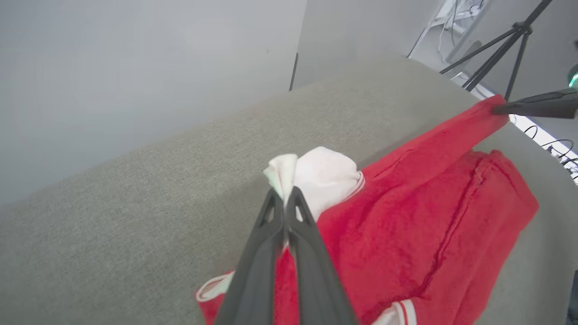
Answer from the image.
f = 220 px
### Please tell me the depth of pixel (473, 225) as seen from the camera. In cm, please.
It's roughly 27.0 cm from the lens.

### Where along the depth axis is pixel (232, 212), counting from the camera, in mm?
Pixel (232, 212) sits about 237 mm away.

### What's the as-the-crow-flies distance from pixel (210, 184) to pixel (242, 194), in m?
Approximately 0.040 m.

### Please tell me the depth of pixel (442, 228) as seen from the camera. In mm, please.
Looks like 264 mm.

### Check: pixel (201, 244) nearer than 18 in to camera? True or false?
true

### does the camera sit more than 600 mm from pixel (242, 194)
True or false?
false

